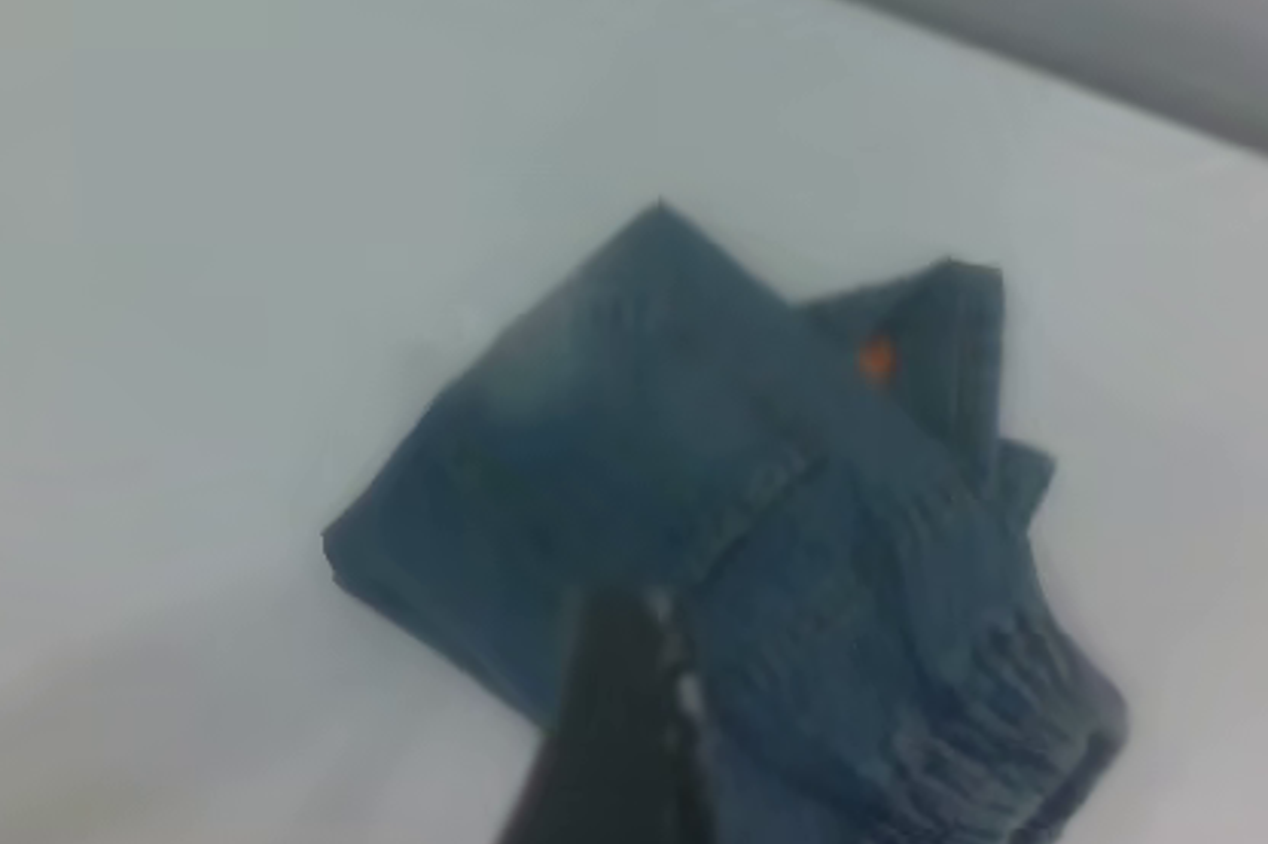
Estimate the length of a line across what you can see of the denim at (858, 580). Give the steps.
True span ≈ 27.3 cm
Edges: (525, 316), (1098, 771)
Span in pixels = √((1098 - 525)² + (771 - 316)²) = 732 px
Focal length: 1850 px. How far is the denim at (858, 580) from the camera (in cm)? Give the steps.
Distance from the camera = focal length × true span / span in pixels = 1850 × 27.3 / 732 = 69.0 cm
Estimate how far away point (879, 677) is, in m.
0.654
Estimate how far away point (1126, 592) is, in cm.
70.4
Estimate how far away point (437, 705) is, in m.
0.713
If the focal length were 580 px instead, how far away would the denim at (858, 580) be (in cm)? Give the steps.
Distance from the camera = focal length × true span / span in pixels = 580 × 27.3 / 732 = 21.6 cm
